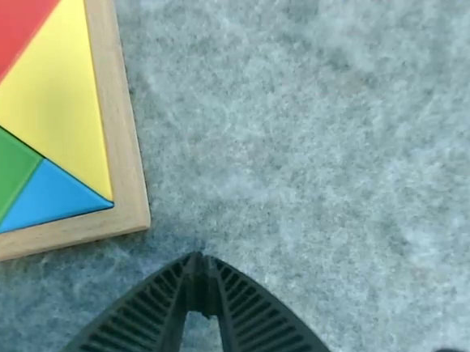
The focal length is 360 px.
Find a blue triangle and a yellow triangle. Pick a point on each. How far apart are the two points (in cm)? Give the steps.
Blue triangle: pixel (52, 196), depth: about 13.6 cm
Yellow triangle: pixel (44, 101), depth: about 14.2 cm
Gap across the image: about 3.7 cm
Depth gap = 14.2 - 13.6 = 0.6 cm
Straight-line distance = sqrt(gap across the image^2 + depth gap^2) = sqrt(3.7^2 + 0.6^2) = 3.7 cm
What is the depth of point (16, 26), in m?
0.148
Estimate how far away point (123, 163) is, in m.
0.135
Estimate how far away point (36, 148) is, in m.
0.139
